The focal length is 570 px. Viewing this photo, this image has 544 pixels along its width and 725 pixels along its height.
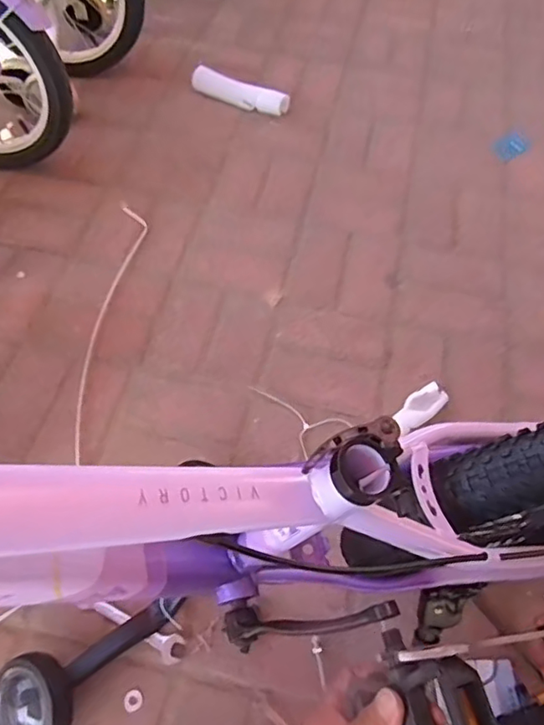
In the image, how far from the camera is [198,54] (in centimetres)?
138.7

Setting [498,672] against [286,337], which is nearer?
[498,672]

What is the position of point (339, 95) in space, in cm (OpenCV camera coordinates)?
(15.7, -62.5, 133.7)

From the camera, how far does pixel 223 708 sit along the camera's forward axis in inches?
26.95

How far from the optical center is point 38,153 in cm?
110.6

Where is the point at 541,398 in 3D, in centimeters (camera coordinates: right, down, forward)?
(44.9, 6.1, 95.5)

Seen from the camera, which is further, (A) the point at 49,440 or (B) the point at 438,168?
(B) the point at 438,168

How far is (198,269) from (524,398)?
0.610 metres

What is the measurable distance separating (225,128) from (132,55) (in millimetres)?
365

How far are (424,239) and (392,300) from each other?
0.578 feet

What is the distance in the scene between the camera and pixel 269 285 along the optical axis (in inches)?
40.77

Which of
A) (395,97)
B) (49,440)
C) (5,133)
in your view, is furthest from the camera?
(395,97)

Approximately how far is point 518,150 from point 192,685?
1.224 metres

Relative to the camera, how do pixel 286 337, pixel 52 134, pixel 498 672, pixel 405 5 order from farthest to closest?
pixel 405 5, pixel 52 134, pixel 286 337, pixel 498 672

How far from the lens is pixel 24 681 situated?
0.651 meters

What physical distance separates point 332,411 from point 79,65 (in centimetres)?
102.5

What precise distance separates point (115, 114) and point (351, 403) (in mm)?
873

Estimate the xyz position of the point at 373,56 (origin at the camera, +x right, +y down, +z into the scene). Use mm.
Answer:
(259, -779, 1456)

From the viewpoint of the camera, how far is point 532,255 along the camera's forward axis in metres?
1.126

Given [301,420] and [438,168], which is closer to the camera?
[301,420]

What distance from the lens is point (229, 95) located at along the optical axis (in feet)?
4.244

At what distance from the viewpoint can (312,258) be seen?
1063mm

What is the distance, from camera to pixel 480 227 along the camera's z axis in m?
1.144
